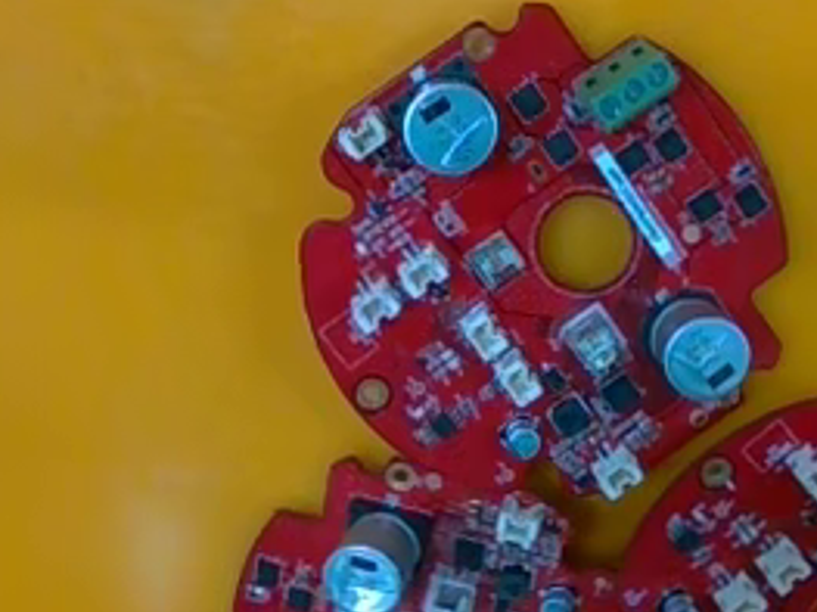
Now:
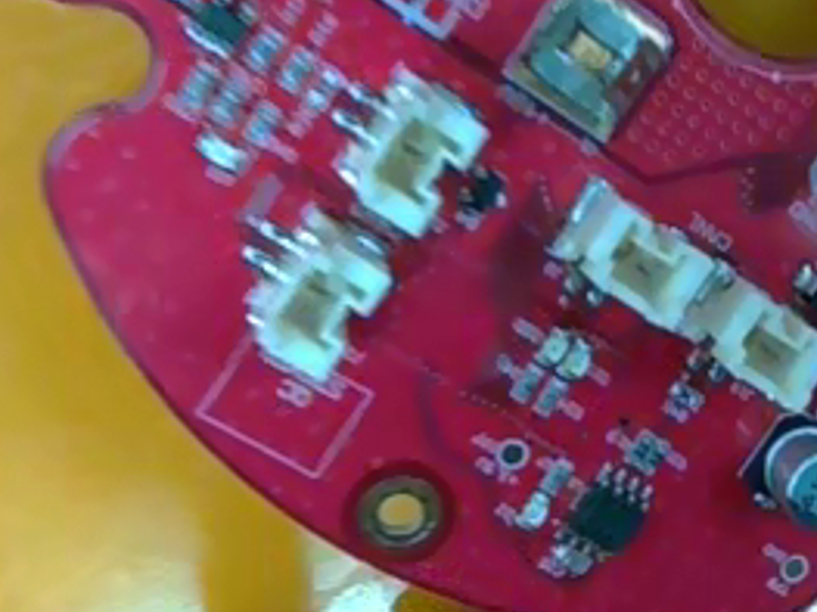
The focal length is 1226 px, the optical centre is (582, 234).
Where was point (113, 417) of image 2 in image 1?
[274, 323]
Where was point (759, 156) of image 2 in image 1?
[544, 316]
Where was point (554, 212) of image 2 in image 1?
[464, 308]
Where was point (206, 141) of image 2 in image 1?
[358, 243]
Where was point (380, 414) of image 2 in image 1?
[379, 355]
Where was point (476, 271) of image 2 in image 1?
[430, 318]
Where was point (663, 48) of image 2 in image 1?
[520, 267]
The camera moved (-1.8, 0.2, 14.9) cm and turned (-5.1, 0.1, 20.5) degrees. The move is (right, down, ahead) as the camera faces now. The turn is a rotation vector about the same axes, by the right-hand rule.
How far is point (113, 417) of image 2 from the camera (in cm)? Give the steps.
Match in image 1: (274, 323)
Lens distortion: small
Without the rotation = (274, 323) rotated by (5.1, -0.1, -20.5) degrees = (305, 318)
Parallax in x = 305 − 113 = 192 px
Pixels from centre = 305 − 582 = -277 px
Depth = (focal length × move right − pixels from centre × move ahead) / parallax = (1226 × (-1.8) − (-277) × 14.9) / 192 = (-2206.8 − (-4127.3)) / 192 = 1920.5 / 192 = 10.0 cm
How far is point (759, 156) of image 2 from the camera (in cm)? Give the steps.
Match in image 1: (544, 316)
Lens distortion: small
Without the rotation = (544, 316) rotated by (5.1, -0.1, -20.5) degrees = (554, 218)
Parallax in x = 554 − 759 = -205 px
Pixels from centre = 554 − 582 = -28 px
Depth = (focal length × move right − pixels from centre × move ahead) / parallax = (1226 × (-1.8) − (-28) × 14.9) / (-205) = (-2206.8 − (-417.2)) / (-205) = -1789.6 / (-205) = 8.7 cm
